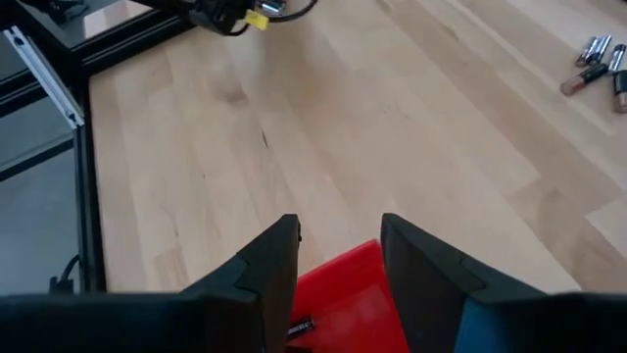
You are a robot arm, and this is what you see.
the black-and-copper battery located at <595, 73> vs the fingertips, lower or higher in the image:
higher
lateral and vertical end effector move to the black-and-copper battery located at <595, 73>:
right: 30.0cm / up: 3.9cm
